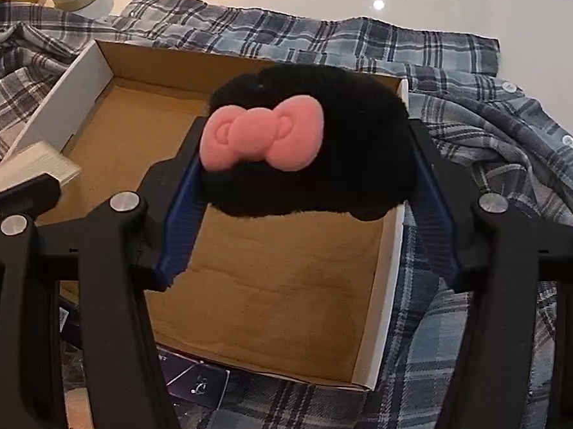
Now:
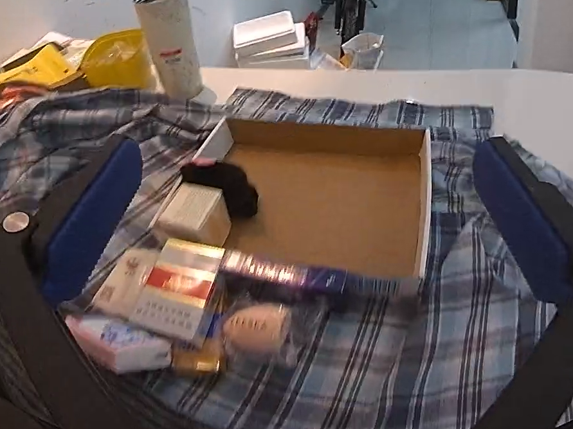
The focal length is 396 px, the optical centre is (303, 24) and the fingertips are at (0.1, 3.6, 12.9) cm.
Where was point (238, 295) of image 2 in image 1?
[72, 356]
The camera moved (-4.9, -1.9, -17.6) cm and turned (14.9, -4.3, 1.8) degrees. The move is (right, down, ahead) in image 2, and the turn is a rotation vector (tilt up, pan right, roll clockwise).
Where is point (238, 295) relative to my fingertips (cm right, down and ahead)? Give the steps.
Same point in image 1: (72, 356)
Lens distortion: too large to triangulate
Depth by eye ≈ 24.9 cm
Right of the camera ≈ -5.0 cm
Down from the camera ≈ 20.9 cm
Offset = (right, down, depth) − fingertips = (-5.0, 20.9, 24.9) − (0.1, 3.6, 12.9) = (-5.1, 17.3, 12.0) cm
Between the fingers? no
